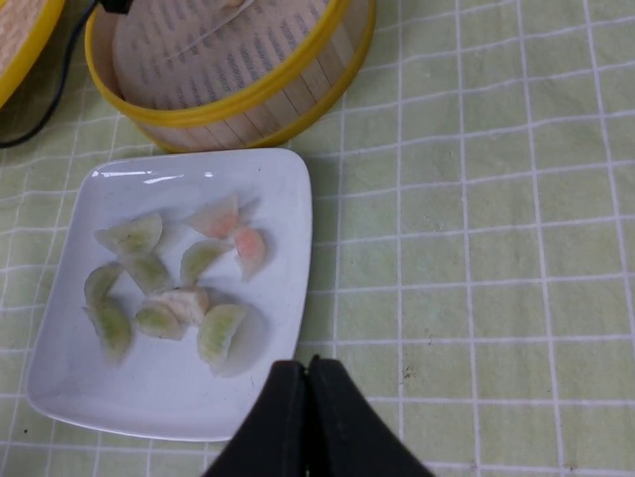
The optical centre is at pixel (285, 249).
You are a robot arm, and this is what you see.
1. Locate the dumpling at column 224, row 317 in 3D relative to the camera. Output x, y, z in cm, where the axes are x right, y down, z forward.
(-4.6, 5.1, 44.8)
